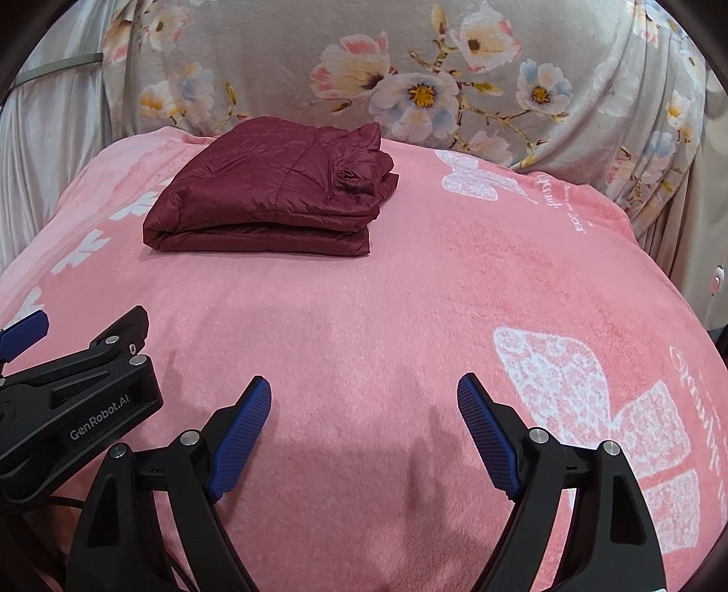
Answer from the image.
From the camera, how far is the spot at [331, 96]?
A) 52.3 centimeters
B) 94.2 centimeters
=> A
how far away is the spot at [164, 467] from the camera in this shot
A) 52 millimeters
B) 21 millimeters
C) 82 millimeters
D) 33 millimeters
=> A
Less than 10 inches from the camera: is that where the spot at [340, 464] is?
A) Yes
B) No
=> A
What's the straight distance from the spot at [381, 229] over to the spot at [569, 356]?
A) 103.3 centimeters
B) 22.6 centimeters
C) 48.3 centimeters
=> B
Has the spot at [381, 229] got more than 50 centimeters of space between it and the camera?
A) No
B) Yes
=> A
